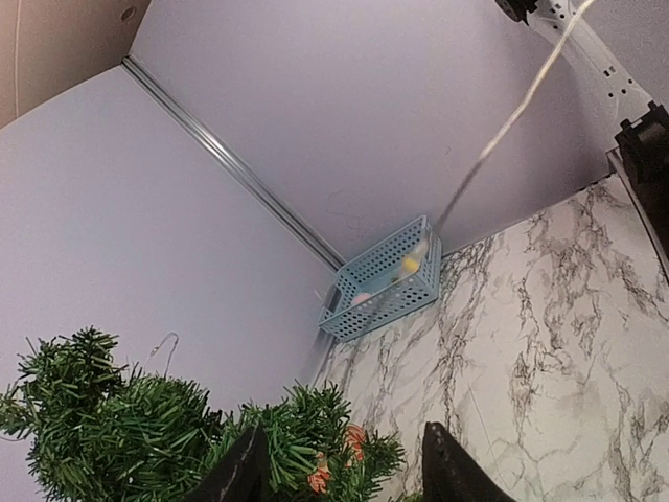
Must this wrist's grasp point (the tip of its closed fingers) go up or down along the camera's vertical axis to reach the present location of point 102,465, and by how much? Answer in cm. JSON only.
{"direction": "down", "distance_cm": 7.6}

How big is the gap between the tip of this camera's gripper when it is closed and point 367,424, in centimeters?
50.6

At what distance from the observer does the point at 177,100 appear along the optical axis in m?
0.824

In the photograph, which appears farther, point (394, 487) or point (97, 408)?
point (394, 487)

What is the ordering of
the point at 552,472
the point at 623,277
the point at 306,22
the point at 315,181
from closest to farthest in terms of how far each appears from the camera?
the point at 552,472 < the point at 623,277 < the point at 306,22 < the point at 315,181

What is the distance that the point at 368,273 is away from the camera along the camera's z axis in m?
0.911

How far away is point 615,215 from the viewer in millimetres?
423

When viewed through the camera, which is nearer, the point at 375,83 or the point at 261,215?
the point at 375,83

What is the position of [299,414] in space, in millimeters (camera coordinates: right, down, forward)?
(-33, 124, 260)

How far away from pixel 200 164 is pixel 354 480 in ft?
2.641

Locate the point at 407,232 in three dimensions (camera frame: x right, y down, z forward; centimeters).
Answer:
(15.5, -5.9, 81.9)

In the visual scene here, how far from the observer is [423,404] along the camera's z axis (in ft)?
1.594

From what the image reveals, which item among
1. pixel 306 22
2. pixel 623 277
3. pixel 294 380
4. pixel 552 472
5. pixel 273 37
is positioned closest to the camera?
pixel 552 472

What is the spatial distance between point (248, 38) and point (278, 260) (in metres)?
0.539

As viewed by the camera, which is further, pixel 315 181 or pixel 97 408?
pixel 315 181

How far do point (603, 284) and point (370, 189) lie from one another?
551 mm

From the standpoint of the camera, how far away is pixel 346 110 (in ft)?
2.282

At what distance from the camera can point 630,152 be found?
31.2cm

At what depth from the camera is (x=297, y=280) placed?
894 mm

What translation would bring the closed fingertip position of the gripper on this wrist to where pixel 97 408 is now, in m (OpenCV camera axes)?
(-0.147, 0.037, 0.071)

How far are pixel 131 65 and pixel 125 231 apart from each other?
1.629 feet

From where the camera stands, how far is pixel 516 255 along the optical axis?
560 mm

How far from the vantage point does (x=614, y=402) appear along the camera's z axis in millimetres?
266

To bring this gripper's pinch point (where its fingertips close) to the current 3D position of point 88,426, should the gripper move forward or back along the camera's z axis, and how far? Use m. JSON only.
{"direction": "forward", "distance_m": 0.067}

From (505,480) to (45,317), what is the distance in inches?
29.65

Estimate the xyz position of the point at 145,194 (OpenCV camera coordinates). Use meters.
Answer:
(-0.440, -0.144, 0.704)

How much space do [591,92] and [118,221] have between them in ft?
3.154
